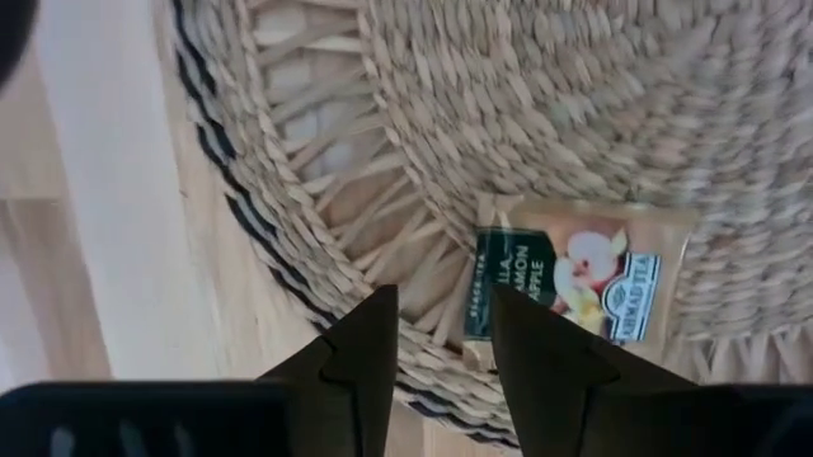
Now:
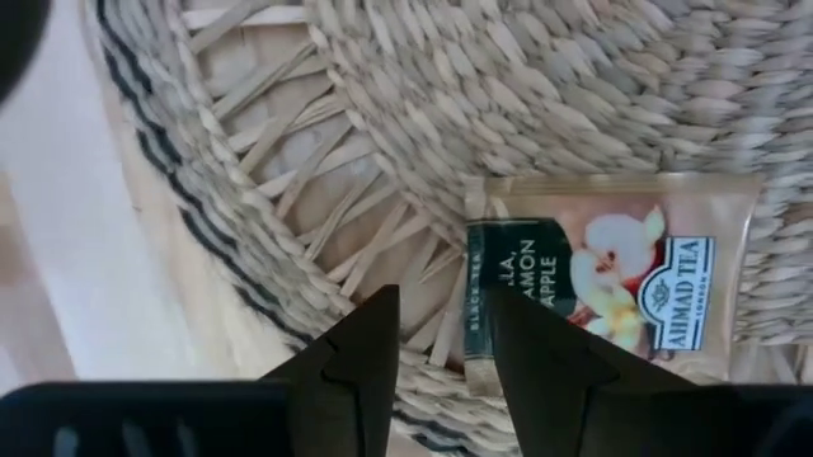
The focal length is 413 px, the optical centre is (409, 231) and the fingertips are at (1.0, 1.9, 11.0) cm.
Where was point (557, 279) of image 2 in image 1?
[542, 279]
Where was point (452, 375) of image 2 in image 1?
[451, 353]
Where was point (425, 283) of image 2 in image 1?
[437, 275]
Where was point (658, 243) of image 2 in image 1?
[620, 256]
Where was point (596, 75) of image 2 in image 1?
[586, 123]
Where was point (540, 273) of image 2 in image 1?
[530, 273]
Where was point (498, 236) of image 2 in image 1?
[500, 242]
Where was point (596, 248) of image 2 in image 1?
[574, 257]
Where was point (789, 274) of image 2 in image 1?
[710, 287]
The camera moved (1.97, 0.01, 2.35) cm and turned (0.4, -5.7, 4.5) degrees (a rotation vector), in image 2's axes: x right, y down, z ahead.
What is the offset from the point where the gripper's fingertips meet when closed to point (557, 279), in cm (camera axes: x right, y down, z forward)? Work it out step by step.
In image 1: (542, 279)
Lens distortion: small
With the camera's turn undone = (542, 279) rotated by (-0.4, 5.7, -4.5) degrees = (593, 271)
Disparity in x = 593 − 557 = 36 px
Pixels from centre = 593 − 409 = 184 px
Depth = (focal length × move right − pixels from centre × move ahead) / disparity = (413 × 1.97 − 184 × 2.35) / 36 = (813.61 − 432.4) / 36 = 381.21 / 36 = 10.6 cm
Right of the camera = (x − centre x) × depth / focal length = (557 − 409) × 10.6 / 413 = 3.8 cm
Down from the camera = (y − centre y) × depth / focal length = (279 − 231) × 10.6 / 413 = 1.2 cm
From the fingertips = (right, down, depth) − fingertips = (3.8, 1.2, 10.6) − (1.0, 1.9, 11.0) = (2.8, -0.7, -0.4) cm
If I closed now, would that point be between the fingertips? maybe
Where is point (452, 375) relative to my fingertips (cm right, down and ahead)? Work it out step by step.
In image 1: (451, 353)
Lens distortion: small
With the camera's turn undone = (451, 353) rotated by (-0.4, 5.7, -4.5) degrees = (503, 353)
Disparity in x = 503 − 452 = 51 px
Pixels from centre = 503 − 409 = 94 px
Depth = (focal length × move right − pixels from centre × move ahead) / disparity = (413 × 1.97 − 94 × 2.35) / 51 = (813.61 − 220.9) / 51 = 592.71 / 51 = 11.6 cm
Right of the camera = (x − centre x) × depth / focal length = (452 − 409) × 11.6 / 413 = 1.2 cm
Down from the camera = (y − centre y) × depth / focal length = (375 − 231) × 11.6 / 413 = 4.0 cm
From the fingertips = (right, down, depth) − fingertips = (1.2, 4.0, 11.6) − (1.0, 1.9, 11.0) = (0.2, 2.1, 0.6) cm
If I closed now, would that point be between the fingertips? no
